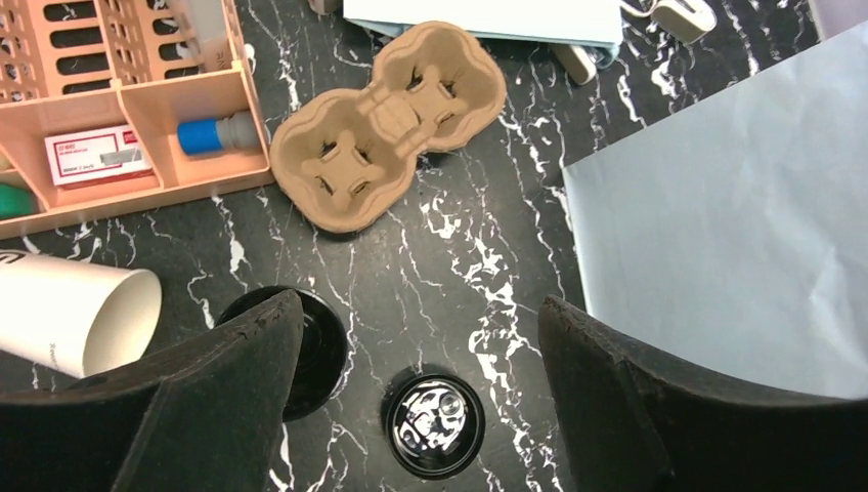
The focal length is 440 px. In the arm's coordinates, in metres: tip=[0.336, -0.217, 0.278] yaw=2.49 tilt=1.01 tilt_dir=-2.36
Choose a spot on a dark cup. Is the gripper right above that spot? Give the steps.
Dark cup: pixel (312, 349)
Spot straight below the gripper: (363, 304)
Gap right in the picture ≈ -0.041 m
Gap up in the picture ≈ -0.031 m
Picture right, in the arm's axes = (cos(yaw), sin(yaw)) = (cos(2.49), sin(2.49)) = (-0.795, 0.606)
Picture up, in the arm's axes = (-sin(yaw), cos(yaw)) = (-0.606, -0.795)
Move = gap right · picture right + gap up · picture up = -0.041 · (-0.795, 0.606) + (-0.031) · (-0.606, -0.795) = (0.051, 0.000) m
New position = tip + move = (0.336, -0.217) + (0.051, 0.000) = (0.387, -0.217) m
Distance to move = √(0.051² + 0.000²) = 0.051 m
Lined up (within 0.02 m)? 0.051 ≥ 0.02, so no
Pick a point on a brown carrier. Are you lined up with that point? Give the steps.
Brown carrier: pixel (389, 128)
Spot straight below the gripper: (363, 304)
Gap right in the picture ≈ 0.014 m
Gap up in the picture ≈ 0.144 m
Picture right, in the arm's axes = (cos(yaw), sin(yaw)) = (cos(2.49), sin(2.49)) = (-0.795, 0.606)
Picture up, in the arm's axes = (-sin(yaw), cos(yaw)) = (-0.606, -0.795)
Move = gap right · picture right + gap up · picture up = 0.014 · (-0.795, 0.606) + 0.144 · (-0.606, -0.795) = (-0.098, -0.106) m
New position = tip + move = (0.336, -0.217) + (-0.098, -0.106) = (0.238, -0.323) m
Distance to move = √((-0.098)² + (-0.106)²) = 0.144 m
Lined up (within 0.02 m)? 0.144 ≥ 0.02, so no
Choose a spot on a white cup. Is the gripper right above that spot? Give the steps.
White cup: pixel (77, 313)
Spot straight below the gripper: (363, 304)
Gap right in the picture ≈ -0.191 m
Gap up in the picture ≈ -0.006 m
Picture right, in the arm's axes = (cos(yaw), sin(yaw)) = (cos(2.49), sin(2.49)) = (-0.795, 0.606)
Picture up, in the arm's axes = (-sin(yaw), cos(yaw)) = (-0.606, -0.795)
Move = gap right · picture right + gap up · picture up = -0.191 · (-0.795, 0.606) + (-0.006) · (-0.606, -0.795) = (0.155, -0.111) m
New position = tip + move = (0.336, -0.217) + (0.155, -0.111) = (0.491, -0.328) m
Distance to move = √(0.155² + (-0.111)²) = 0.191 m
Lined up (within 0.02 m)? 0.191 ≥ 0.02, so no
